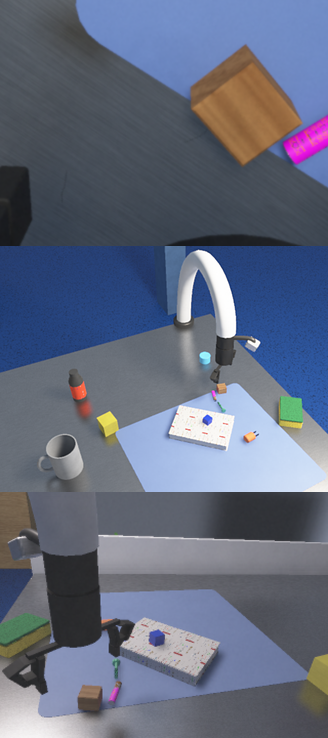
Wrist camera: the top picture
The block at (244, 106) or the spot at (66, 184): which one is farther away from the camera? spot at (66, 184)
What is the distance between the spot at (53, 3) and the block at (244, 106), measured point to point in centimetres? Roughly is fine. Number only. 8
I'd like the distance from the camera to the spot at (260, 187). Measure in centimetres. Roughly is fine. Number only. 24
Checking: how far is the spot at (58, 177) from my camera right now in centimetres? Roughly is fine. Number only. 24
